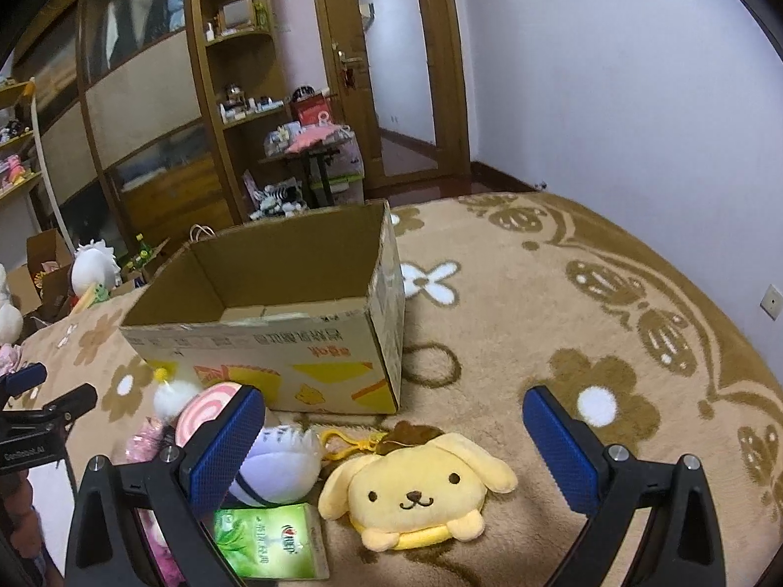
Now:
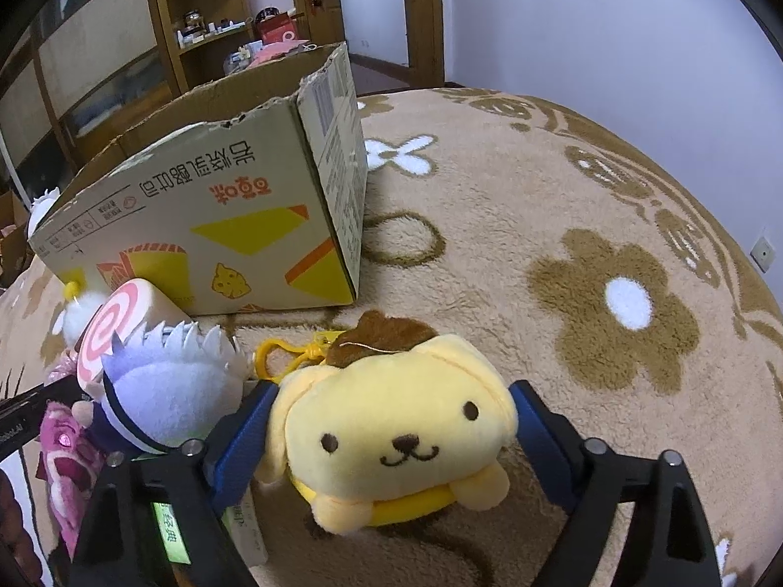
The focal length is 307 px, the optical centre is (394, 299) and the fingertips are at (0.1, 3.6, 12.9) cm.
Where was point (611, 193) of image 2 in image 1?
[601, 305]
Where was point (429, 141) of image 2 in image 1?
[454, 269]
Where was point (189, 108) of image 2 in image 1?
[260, 237]
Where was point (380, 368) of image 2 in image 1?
[403, 454]
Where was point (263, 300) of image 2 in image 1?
[332, 407]
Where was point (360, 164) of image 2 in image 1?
[400, 299]
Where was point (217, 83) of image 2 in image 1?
[285, 220]
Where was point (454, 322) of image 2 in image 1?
[464, 427]
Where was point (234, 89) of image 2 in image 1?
[299, 229]
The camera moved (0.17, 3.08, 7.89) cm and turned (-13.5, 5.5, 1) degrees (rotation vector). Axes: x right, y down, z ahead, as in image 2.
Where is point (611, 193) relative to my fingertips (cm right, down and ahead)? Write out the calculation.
In image 1: (601, 305)
Lens distortion: too large to triangulate
Depth by eye: about 21.0 cm
Right of the camera: about 19.3 cm
Down from the camera: about -9.5 cm
From the fingertips = (right, down, depth) - fingertips = (19.3, -9.5, 21.0) - (0.1, 3.6, 12.9) = (19.2, -13.1, 8.1) cm
Between the fingers? no
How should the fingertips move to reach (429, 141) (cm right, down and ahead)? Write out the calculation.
In image 1: (454, 269)
Lens distortion: too large to triangulate
Depth by eye: about 26.9 cm
Right of the camera: about 3.4 cm
Down from the camera: about -15.5 cm
From the fingertips = (right, down, depth) - fingertips = (3.4, -15.5, 26.9) - (0.1, 3.6, 12.9) = (3.3, -19.1, 14.0) cm
Between the fingers? no
